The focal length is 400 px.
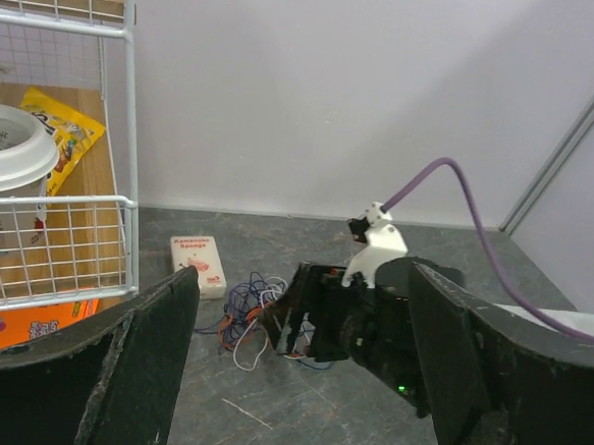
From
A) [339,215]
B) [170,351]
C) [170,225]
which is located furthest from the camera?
[339,215]

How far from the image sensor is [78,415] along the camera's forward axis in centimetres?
7.1

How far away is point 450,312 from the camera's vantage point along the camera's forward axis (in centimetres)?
10.4

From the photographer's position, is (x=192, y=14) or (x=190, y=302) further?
(x=192, y=14)

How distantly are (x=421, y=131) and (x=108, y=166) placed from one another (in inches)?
24.22

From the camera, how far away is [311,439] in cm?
46.4

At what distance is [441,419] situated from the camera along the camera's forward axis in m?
0.111

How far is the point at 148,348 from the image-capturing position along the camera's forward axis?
0.333 ft

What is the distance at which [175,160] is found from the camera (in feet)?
2.317

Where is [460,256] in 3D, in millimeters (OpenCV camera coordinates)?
(354, 73, 856)

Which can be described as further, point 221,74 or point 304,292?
point 221,74

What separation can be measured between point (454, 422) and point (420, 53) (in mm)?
703

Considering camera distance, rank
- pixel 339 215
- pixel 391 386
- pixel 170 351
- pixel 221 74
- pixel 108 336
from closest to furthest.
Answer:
pixel 108 336
pixel 170 351
pixel 391 386
pixel 221 74
pixel 339 215

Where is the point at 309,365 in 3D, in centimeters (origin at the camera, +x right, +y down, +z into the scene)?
(1.7, 19.5, 54.3)

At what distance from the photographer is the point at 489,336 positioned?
8.3 cm

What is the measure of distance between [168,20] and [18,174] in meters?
0.441

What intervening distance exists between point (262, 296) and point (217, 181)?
259 mm

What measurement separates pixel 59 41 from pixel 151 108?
0.145 metres

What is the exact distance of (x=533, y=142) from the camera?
2.891 ft

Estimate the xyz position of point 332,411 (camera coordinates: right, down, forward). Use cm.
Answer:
(4.5, 23.9, 49.8)

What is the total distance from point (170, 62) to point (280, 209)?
0.345m

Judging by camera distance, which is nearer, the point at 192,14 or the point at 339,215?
the point at 192,14

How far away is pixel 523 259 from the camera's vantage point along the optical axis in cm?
91.9
